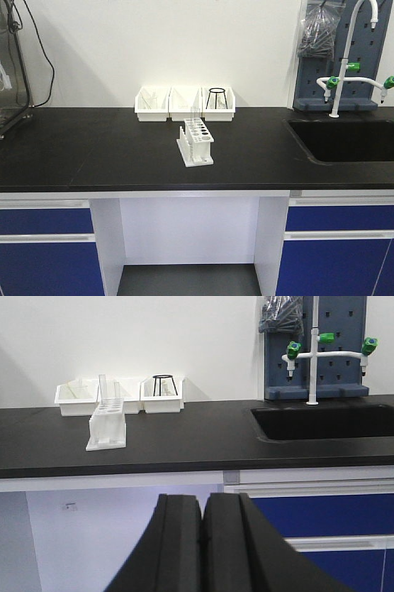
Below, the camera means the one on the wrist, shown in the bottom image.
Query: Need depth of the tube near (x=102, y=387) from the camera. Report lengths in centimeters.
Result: Approximately 100.2 centimeters.
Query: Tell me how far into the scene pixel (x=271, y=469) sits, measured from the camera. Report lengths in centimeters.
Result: It's about 81.2 centimeters away.
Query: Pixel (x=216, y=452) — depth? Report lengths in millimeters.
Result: About 858 millimeters.
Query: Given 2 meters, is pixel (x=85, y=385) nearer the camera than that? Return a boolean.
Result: True
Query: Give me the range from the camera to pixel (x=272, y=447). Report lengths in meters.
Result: Maybe 0.874 meters.
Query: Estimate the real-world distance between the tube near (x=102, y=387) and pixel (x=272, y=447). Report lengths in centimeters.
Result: I get 50.4 centimeters.
